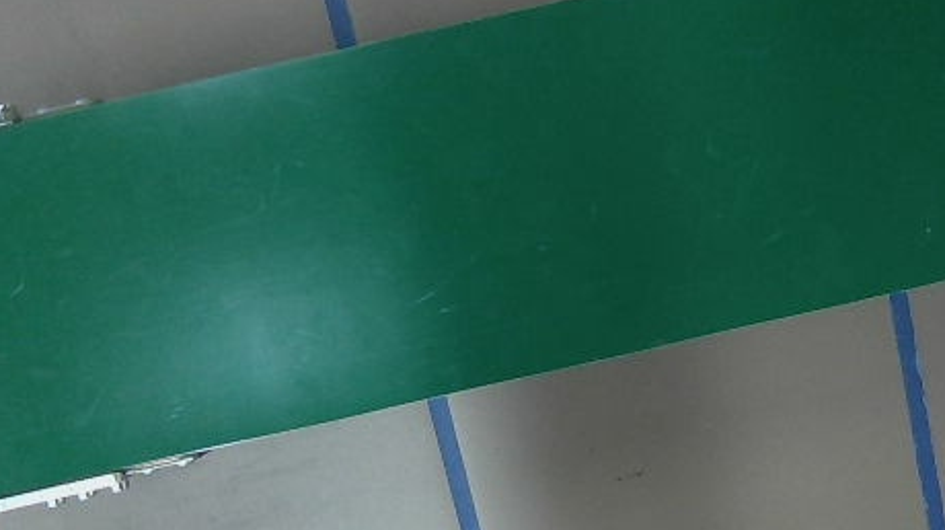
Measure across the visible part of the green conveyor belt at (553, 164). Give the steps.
True size ≈ 14.7 cm
Opposite edges: (519, 14), (598, 359)
Size in the image = √((598 - 519)² + (359 - 14)²) = 354 px
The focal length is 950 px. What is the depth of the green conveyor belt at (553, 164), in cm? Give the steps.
Depth = focal length × true size / size in the image = 950 × 14.7 / 354 = 39.4 cm
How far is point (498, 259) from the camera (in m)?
0.405
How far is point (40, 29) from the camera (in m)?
0.448
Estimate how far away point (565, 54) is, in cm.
39.5
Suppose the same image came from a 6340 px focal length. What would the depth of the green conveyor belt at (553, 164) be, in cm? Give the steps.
Depth = focal length × true size / size in the image = 6340 × 14.7 / 354 = 263.3 cm
